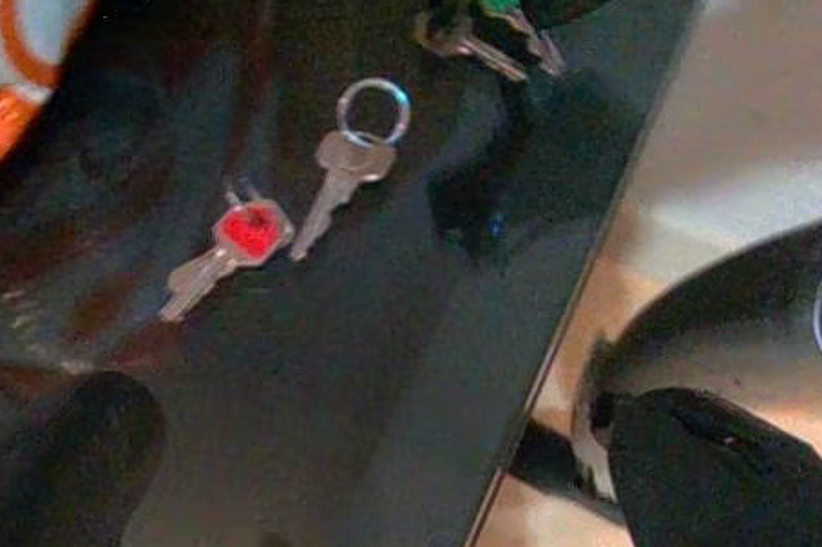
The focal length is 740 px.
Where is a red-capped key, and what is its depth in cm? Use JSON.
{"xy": [256, 227], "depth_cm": 26.3}
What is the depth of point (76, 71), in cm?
29.3
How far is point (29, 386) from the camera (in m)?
0.261
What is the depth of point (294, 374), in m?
0.259
